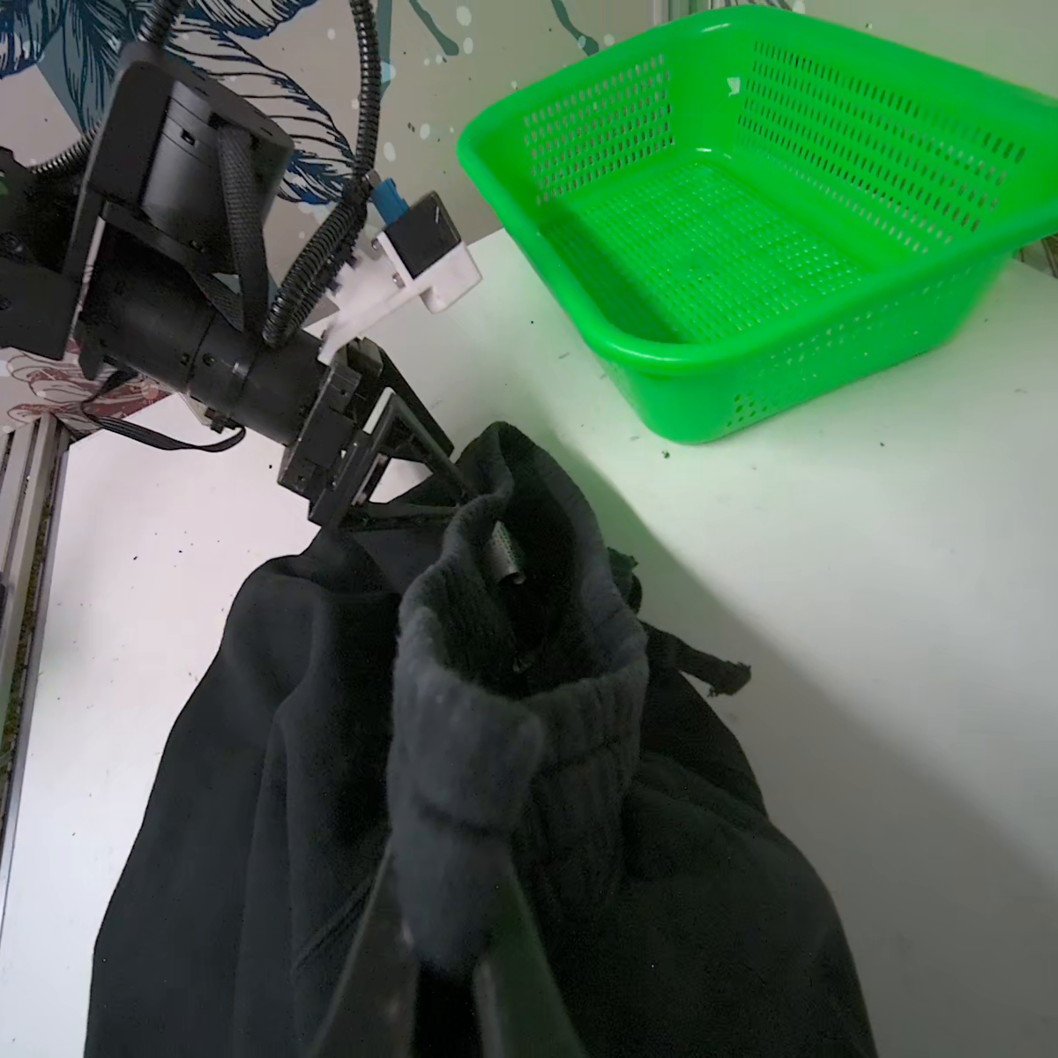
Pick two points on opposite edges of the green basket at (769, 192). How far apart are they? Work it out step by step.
Physical size ≈ 26.8 cm
Edge pixels: (553, 294), (1019, 88)
Size in pixels = √((1019 - 553)² + (294 - 88)²) = 510 px
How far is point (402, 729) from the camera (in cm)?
8.0
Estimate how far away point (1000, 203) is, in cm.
32.9
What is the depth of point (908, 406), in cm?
34.1
